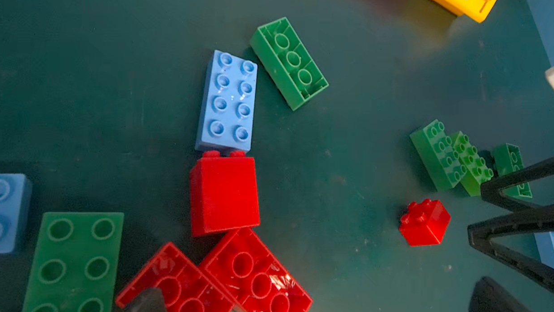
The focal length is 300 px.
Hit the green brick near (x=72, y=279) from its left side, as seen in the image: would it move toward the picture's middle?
Yes.
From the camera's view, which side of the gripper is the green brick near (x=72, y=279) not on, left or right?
Right.
